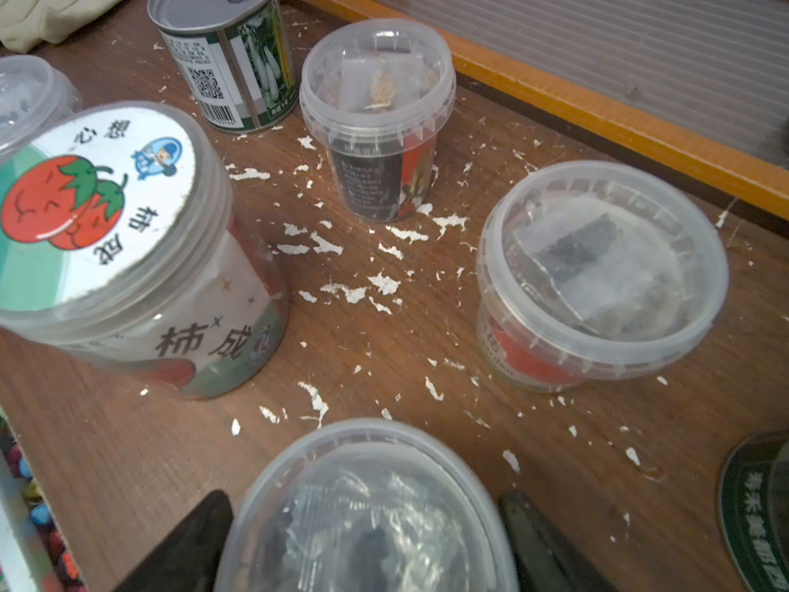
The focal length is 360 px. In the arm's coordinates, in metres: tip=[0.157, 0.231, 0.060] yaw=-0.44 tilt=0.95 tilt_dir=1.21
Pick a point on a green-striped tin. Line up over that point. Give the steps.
Green-striped tin: at (230, 59)
Spot straight below the gripper: (364, 514)
Error right in the image ≈ -0.080 m
Error up in the image ≈ 0.213 m
Image right, in the arm's axes = (cos(yaw), sin(yaw)) = (cos(-0.44), sin(-0.44)) = (0.905, -0.426)
Image up, in the arm's axes = (-sin(yaw), cos(yaw)) = (0.426, 0.905)
Move = error right * image right + error up * image up = -0.080 * (0.905, -0.426) + 0.213 * (0.426, 0.905) = (0.018, 0.227) m
New position = tip + move = (0.157, 0.231) + (0.018, 0.227) = (0.175, 0.458) m
Length of the move = sqrt(0.018^2 + 0.227^2) = 0.228 m
Already lined up (within 0.02 m)? 0.228 >= 0.02, so no
